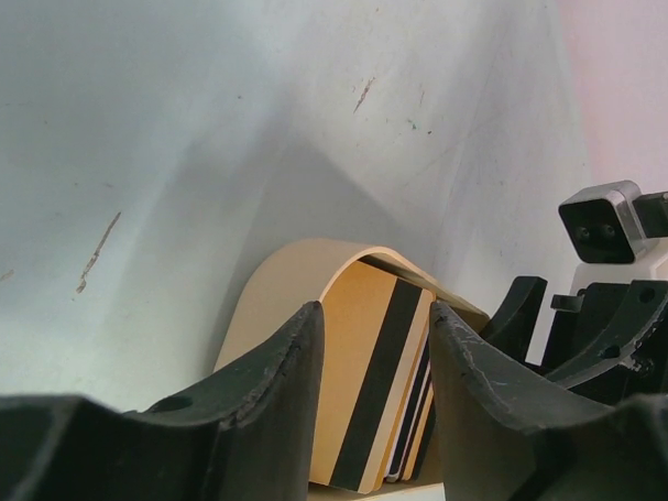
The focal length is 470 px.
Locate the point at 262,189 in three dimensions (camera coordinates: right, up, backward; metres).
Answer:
(-0.027, 0.024, -0.188)

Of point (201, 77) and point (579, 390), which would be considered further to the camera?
point (579, 390)

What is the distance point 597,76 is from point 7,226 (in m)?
0.553

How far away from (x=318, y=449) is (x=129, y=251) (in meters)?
0.101

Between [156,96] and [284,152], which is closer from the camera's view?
[156,96]

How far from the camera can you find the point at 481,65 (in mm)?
321

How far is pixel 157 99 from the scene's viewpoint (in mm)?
151

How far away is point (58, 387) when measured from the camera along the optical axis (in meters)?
0.141

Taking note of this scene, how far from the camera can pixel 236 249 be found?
182mm

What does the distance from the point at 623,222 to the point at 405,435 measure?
0.512ft

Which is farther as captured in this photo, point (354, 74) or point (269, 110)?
point (354, 74)

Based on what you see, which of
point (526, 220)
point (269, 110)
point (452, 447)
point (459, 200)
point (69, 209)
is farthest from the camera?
point (526, 220)

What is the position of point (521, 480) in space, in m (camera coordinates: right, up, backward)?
(0.021, -0.026, -0.052)

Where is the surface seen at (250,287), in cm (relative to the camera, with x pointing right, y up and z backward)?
(-3.0, -1.4, -17.8)

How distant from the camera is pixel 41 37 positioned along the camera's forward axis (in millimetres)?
126

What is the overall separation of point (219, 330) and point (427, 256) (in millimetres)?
159

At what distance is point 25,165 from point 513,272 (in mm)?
397

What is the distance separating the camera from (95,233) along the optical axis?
0.469ft

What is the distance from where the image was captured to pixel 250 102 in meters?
0.178

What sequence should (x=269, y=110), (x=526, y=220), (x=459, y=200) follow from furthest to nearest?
(x=526, y=220) > (x=459, y=200) > (x=269, y=110)

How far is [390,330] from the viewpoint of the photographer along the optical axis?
198mm

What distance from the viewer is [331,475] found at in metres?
0.186

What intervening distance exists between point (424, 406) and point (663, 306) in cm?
12.0
